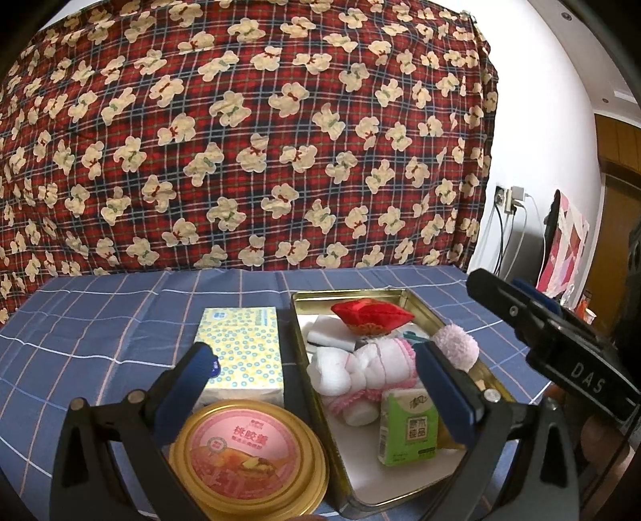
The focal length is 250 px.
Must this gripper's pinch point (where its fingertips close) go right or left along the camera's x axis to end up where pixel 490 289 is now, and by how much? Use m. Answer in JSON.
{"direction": "right", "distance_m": 0.098}

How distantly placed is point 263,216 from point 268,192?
0.05 m

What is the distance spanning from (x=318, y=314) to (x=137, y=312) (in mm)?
299

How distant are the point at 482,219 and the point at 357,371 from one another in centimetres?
78.8

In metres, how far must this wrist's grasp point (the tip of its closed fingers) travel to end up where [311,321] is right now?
0.23

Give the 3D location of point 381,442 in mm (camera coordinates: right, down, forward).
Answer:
(58, 143, 167)

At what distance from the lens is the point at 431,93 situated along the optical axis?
455mm

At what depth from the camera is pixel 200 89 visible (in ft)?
1.05

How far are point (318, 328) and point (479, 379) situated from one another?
8.39 inches

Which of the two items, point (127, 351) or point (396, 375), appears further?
point (127, 351)

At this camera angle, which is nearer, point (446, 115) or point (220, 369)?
point (220, 369)

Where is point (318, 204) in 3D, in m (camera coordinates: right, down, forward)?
(0.011, -0.149, 0.512)

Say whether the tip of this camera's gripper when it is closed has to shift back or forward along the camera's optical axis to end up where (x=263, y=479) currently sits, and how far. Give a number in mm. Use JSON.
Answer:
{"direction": "back", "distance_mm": 19}

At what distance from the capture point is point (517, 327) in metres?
0.09

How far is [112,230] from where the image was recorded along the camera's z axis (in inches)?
14.74

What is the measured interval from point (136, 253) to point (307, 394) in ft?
1.48

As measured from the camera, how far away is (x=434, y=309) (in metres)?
0.44

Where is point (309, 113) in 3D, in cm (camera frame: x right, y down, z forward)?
(-0.7, -31.5, 40.6)

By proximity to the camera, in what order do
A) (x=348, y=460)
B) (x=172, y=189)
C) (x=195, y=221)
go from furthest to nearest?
(x=195, y=221), (x=172, y=189), (x=348, y=460)

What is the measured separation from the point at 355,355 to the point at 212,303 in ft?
0.90

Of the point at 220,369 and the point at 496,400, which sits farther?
the point at 220,369

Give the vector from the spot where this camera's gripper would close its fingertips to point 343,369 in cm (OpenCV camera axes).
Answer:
(2.5, 4.4, 6.2)

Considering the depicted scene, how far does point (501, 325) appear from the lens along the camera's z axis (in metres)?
0.39

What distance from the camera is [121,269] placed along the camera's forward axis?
428 millimetres

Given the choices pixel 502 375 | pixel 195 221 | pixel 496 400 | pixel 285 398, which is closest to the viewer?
pixel 496 400

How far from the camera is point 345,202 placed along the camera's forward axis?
1.745 ft

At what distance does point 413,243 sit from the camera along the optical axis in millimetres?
628
